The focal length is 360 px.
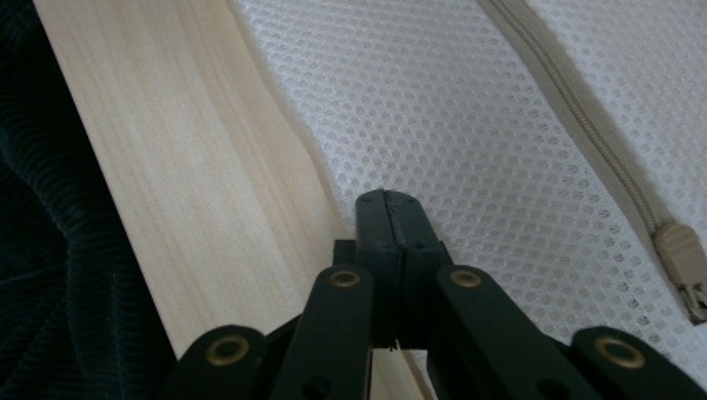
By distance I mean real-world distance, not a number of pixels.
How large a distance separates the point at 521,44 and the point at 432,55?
29mm

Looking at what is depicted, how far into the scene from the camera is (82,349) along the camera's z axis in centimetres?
13.7

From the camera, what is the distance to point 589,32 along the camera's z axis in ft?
0.390

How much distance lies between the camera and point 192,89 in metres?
0.127

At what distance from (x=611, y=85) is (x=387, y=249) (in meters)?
0.099

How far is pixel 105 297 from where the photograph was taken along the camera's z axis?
0.129 m

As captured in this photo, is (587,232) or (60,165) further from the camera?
(60,165)

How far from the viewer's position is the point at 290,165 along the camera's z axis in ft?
0.393

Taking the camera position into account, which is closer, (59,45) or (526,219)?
(526,219)

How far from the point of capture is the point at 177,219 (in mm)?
119

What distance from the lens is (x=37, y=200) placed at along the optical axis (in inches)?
5.66

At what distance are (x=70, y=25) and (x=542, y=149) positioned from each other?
0.173 m

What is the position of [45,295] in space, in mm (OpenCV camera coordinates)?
(-126, 39, 147)

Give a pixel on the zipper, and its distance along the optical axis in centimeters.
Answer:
(574, 109), 11.4 centimeters

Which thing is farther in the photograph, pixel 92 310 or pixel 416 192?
pixel 92 310

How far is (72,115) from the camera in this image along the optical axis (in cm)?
13.6

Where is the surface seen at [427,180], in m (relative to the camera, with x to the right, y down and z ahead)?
(0.023, -0.006, 0.114)

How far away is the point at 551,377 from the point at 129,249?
0.428 ft
